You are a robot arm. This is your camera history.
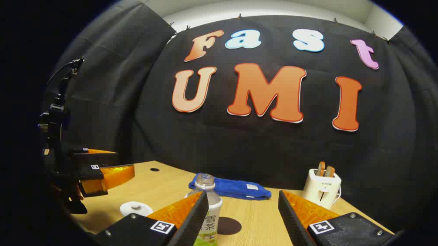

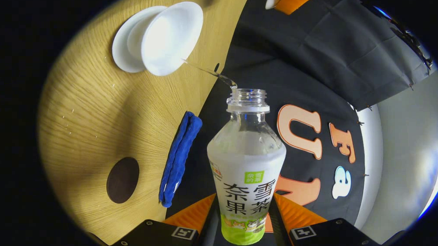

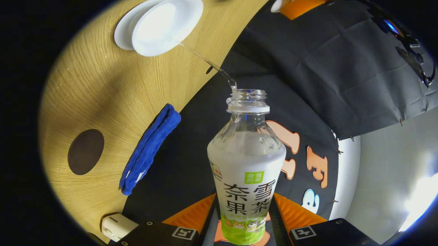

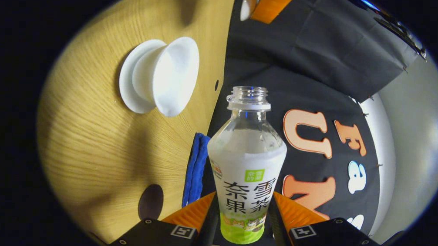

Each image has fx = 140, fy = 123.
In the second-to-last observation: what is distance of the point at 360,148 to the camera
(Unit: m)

Roughly 1.113 metres.

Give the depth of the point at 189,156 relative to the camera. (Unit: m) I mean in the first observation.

0.691 metres or so.

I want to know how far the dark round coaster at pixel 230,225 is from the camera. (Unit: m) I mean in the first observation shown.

The camera is 0.263 metres from the dark round coaster at pixel 230,225.

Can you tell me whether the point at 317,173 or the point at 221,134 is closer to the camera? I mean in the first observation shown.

The nearer one is the point at 317,173.

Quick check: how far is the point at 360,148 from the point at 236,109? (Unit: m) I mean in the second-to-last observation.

Best guess: 2.184 metres.

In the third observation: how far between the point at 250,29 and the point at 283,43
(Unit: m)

Approximately 0.177 metres.

